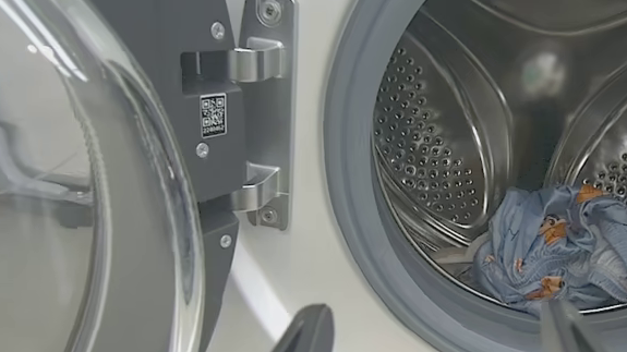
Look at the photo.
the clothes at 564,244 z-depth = 364 millimetres.
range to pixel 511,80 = 490 millimetres.
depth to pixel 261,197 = 280 millimetres.
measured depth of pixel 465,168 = 547 millimetres.
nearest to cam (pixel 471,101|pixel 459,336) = Pixel 459,336.
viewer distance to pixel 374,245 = 297 millimetres.
